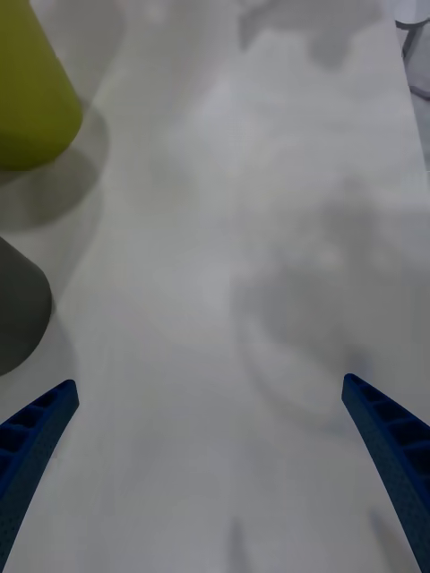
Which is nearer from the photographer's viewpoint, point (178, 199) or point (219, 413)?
point (219, 413)

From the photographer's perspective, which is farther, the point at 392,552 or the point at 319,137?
the point at 319,137

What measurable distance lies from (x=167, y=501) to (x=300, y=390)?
159 millimetres

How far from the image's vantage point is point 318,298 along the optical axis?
0.355 metres

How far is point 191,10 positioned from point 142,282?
0.440 metres

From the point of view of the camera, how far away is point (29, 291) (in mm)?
368

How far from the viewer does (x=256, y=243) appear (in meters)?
0.386

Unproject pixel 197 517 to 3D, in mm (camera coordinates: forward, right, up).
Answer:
(311, -15, -204)

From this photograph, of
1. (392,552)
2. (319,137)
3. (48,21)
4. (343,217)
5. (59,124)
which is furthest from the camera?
(48,21)

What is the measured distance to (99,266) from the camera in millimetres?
412

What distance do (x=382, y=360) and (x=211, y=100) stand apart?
380mm

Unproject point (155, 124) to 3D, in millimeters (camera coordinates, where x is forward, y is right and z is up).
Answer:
(468, -78, 219)

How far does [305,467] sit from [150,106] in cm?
47.4

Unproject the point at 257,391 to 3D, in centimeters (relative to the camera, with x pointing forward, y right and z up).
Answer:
(33.6, 4.2, -9.9)

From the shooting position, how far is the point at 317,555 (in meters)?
0.287

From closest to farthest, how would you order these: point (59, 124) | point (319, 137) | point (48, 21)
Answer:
point (319, 137)
point (59, 124)
point (48, 21)

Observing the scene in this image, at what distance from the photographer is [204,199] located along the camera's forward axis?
0.416m

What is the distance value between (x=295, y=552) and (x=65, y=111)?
0.550 metres

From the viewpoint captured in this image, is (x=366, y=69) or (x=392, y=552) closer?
(x=392, y=552)

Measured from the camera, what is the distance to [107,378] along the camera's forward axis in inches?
14.47

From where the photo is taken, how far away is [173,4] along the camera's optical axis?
54.1 cm

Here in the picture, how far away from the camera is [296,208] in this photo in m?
0.392

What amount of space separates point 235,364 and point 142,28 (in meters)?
0.529
